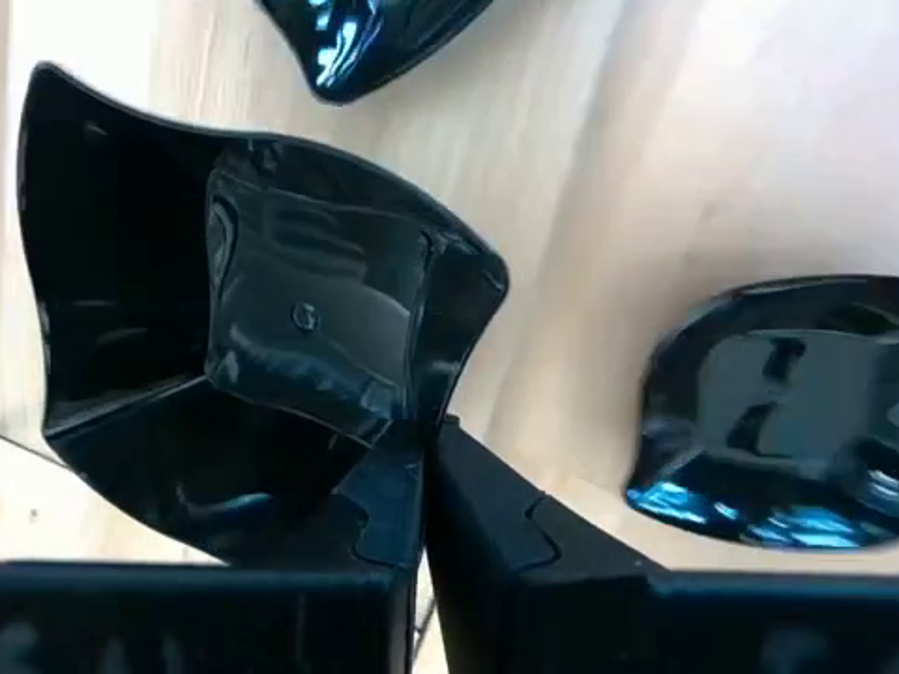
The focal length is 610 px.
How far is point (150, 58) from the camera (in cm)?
24.4
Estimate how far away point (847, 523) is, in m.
0.175
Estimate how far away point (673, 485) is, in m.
0.194
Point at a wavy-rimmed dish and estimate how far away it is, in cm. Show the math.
Position in the image: (808, 422)
Opposite edges: (791, 279), (791, 547)
Size in pixels = 547 − 279 = 268 px
Real size ≈ 8.1 cm
Distance from the camera = focal length × real size / size in pixels = 610 × 8.1 / 268 = 18.4 cm
